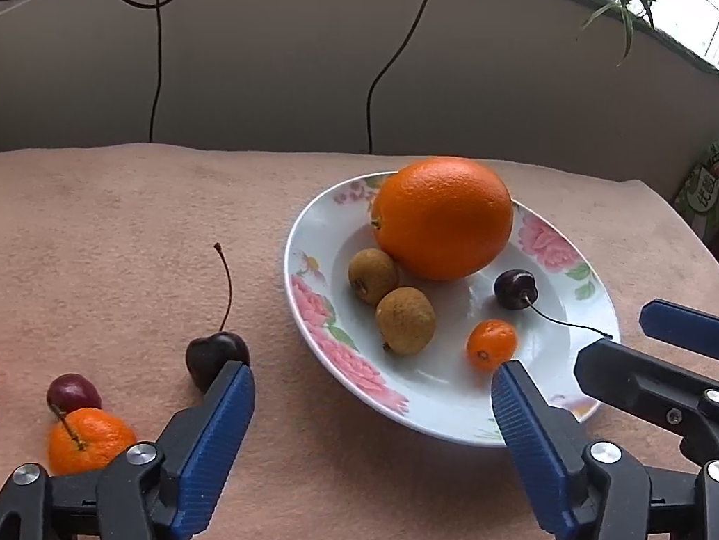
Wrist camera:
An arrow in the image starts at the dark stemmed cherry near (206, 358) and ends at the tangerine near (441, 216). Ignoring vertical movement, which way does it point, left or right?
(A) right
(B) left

(A)

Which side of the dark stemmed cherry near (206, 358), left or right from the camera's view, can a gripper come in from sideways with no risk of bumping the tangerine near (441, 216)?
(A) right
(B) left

(B)

